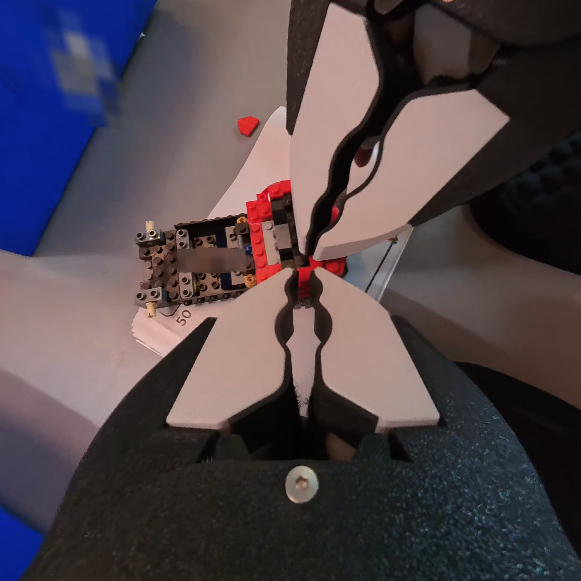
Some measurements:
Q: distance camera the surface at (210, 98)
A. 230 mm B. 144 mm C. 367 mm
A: A
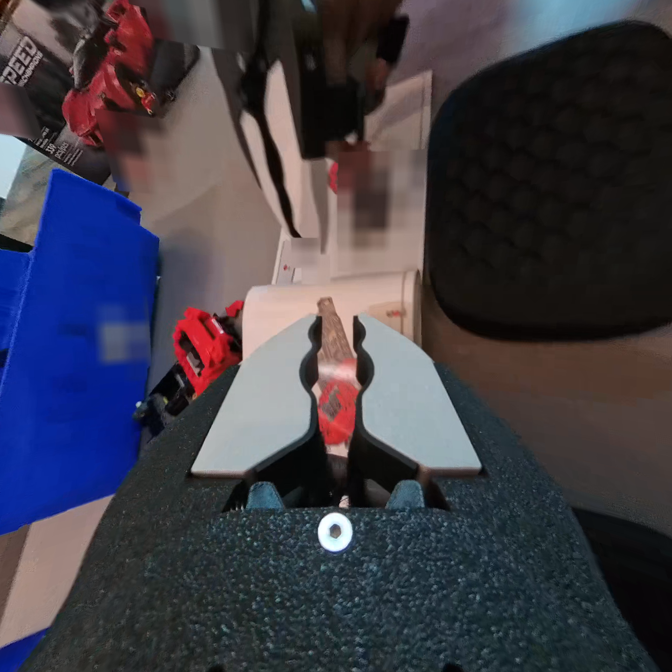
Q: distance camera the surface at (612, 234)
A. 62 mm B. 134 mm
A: B
